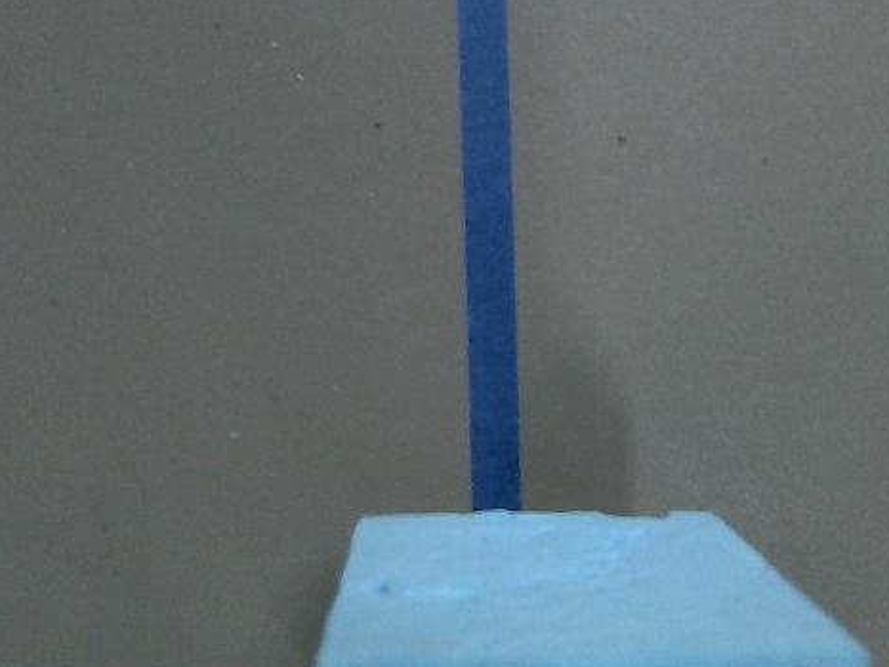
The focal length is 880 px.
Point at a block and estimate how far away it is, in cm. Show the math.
Pixel: (485, 599)
Edges: (336, 601), (809, 601)
Apparent size = 809 − 336 = 473 px
Physical size ≈ 6.5 cm
Distance from the camera = focal length × physical size ÷ apparent size = 880 × 6.5 ÷ 473 = 12.1 cm
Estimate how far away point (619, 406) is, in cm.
17.8
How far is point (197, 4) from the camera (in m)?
0.171
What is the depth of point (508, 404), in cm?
17.7
